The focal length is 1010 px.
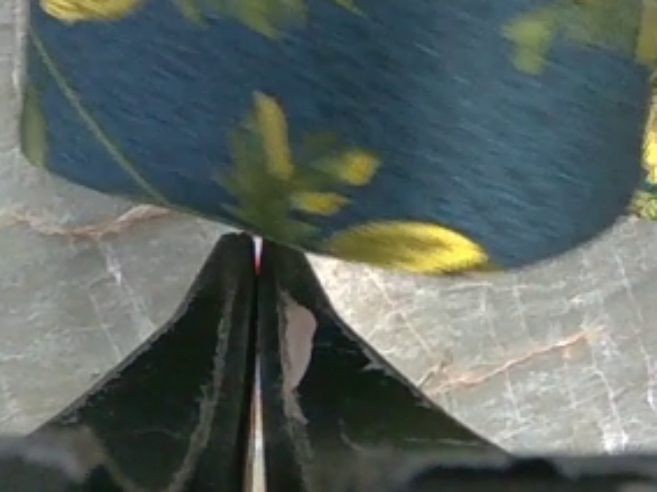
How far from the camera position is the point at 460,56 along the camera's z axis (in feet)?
0.348

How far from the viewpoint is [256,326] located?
110 millimetres

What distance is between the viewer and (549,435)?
0.197 meters

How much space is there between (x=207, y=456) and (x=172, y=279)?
3.73 inches

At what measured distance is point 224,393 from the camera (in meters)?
0.089

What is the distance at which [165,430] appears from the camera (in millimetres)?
80

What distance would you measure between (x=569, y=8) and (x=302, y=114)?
3.1 centimetres

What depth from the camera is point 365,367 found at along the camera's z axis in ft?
0.314

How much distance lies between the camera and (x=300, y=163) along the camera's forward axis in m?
0.113

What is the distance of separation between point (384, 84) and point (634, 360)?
0.359ft

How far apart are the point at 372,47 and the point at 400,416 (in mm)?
42

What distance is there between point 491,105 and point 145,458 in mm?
55

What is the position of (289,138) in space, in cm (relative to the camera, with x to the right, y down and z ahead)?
(-0.5, -1.2, 11.2)

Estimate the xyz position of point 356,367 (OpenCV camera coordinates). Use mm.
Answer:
(2, 11, 95)

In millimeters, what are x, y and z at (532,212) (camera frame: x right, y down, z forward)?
(22, -4, 111)

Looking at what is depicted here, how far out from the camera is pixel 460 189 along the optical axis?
110 millimetres

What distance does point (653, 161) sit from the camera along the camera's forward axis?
0.169 meters
